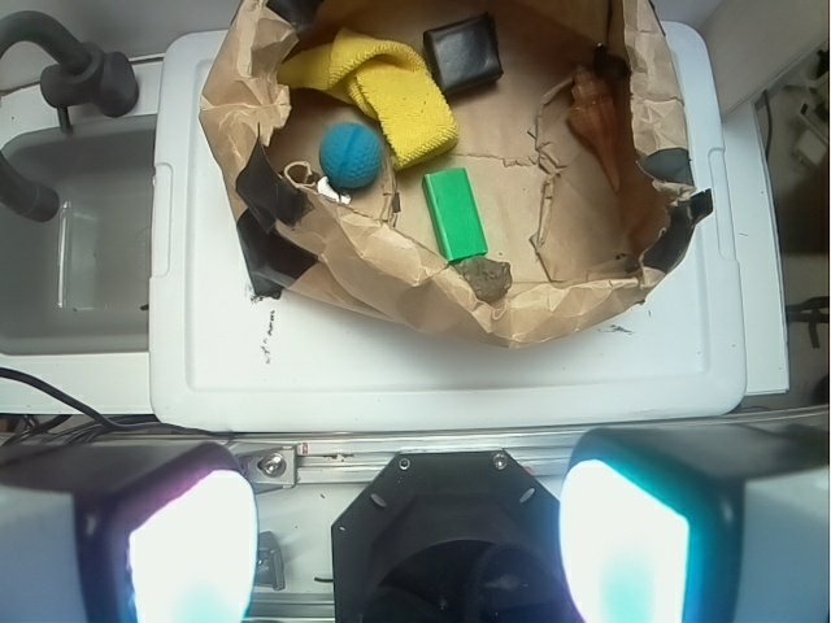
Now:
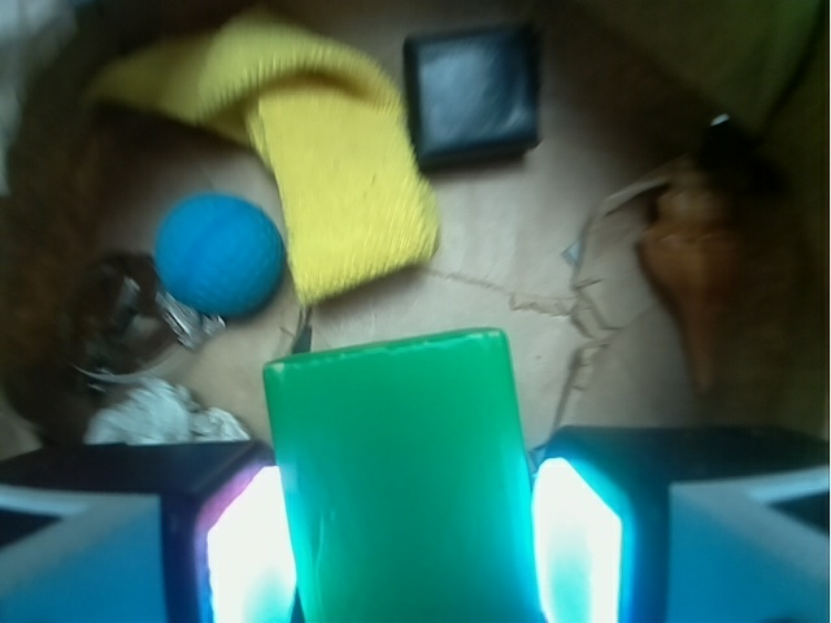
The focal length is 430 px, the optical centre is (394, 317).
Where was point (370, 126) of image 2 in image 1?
[414, 79]
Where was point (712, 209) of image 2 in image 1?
[596, 89]
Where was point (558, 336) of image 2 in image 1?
[533, 176]
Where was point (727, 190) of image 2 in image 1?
[605, 77]
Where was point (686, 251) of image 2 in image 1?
[587, 112]
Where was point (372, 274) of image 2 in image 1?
[431, 149]
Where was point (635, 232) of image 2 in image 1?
[564, 113]
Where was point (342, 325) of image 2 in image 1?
[414, 188]
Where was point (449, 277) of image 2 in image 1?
[467, 155]
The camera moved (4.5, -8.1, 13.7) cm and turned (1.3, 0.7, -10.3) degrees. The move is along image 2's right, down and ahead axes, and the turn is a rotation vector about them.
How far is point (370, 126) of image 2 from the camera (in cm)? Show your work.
Same point in image 1: (414, 79)
Lens distortion: small
Without the rotation = (414, 79) rotated by (-1.3, -0.7, 10.3) degrees = (449, 99)
Shift in x = 449 - 370 = 79 px
Pixels from centre = 449 - 394 = 55 px
Depth = (focal length * move right - pixels from centre * move ahead) / shift = (430 * 4.5 - 55 * 13.7) / 79 = (1935 - 753.5) / 79 = 1181.5 / 79 = 15.0 cm
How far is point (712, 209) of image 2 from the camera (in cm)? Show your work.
Same point in image 1: (596, 89)
Lens distortion: too large to triangulate
Depth ~ 13.9 cm
